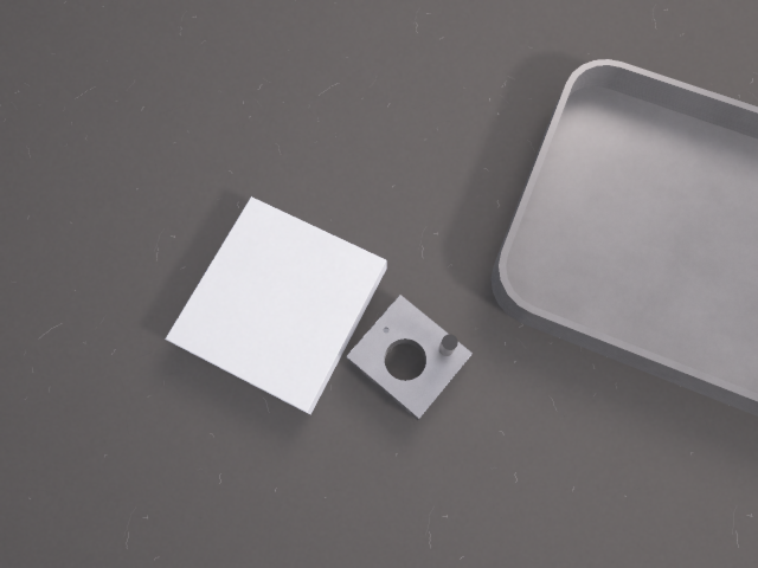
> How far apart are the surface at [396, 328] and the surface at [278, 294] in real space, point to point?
11 cm
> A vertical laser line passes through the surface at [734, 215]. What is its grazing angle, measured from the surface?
90 deg
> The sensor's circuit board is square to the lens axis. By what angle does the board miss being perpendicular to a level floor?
74 deg
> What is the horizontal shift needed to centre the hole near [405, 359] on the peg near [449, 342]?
4 cm
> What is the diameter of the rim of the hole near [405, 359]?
4 cm
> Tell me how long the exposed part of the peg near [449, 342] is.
3 cm
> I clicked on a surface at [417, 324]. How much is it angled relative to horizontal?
0 deg
